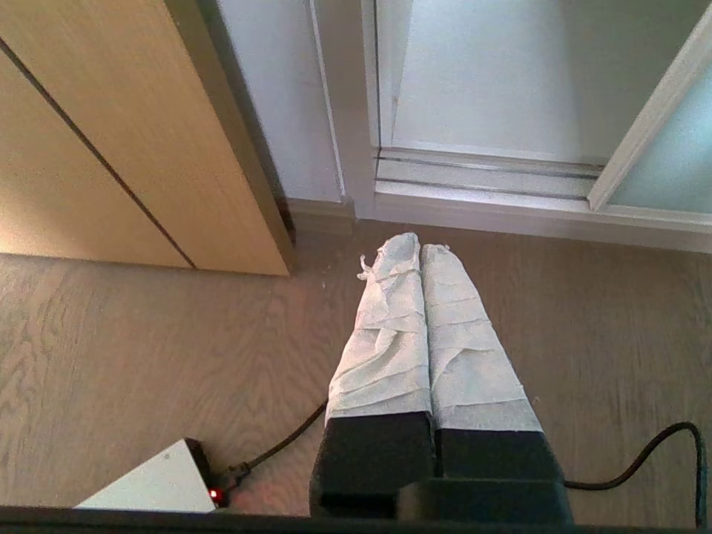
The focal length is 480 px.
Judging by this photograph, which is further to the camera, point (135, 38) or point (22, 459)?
point (22, 459)

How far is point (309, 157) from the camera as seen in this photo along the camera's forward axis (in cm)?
69.0

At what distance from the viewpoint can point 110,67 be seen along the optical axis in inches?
16.10

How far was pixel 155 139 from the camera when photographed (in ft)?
1.611

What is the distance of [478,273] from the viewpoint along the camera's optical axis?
74.9 cm

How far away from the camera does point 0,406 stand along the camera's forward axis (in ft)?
2.276

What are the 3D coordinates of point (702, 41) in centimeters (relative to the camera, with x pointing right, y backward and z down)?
(34.5, -46.8, -22.5)

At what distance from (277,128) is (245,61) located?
0.112m

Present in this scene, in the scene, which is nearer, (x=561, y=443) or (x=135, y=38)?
(x=135, y=38)

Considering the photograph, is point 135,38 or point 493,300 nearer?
point 135,38

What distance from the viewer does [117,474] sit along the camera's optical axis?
64.5cm

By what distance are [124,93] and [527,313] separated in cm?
58.1

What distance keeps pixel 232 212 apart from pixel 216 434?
0.305 m

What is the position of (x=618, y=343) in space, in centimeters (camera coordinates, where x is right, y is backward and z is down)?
(37.9, -68.1, 11.0)

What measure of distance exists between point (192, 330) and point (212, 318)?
3.4 cm

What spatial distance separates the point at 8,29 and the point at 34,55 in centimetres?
2.4

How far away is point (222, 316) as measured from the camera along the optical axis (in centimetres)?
74.7

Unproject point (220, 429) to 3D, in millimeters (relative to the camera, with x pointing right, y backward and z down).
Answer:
(-186, -664, 224)

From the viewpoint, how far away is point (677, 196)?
670 millimetres

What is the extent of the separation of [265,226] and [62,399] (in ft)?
1.285

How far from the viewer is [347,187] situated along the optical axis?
0.739 m
